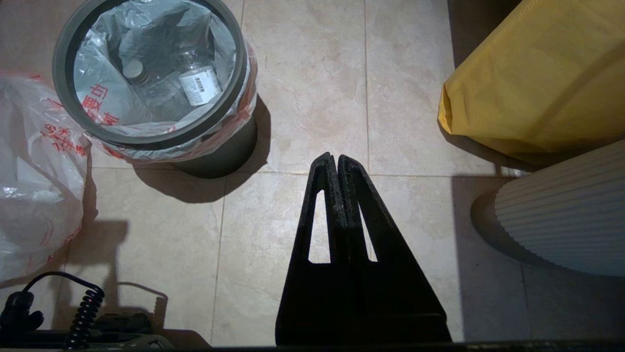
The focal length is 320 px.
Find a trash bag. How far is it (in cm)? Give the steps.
Location: (44, 143)
Endpoints: (44, 83), (44, 264)
Apparent size = 264 - 83 = 181 px
Real size ≈ 36.3 cm
Distance from the camera = focal length · real size / apparent size = 320 · 36.3 / 181 = 64.2 cm
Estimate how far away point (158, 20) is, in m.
0.489
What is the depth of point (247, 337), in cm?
59.7
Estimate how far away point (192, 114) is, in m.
0.445
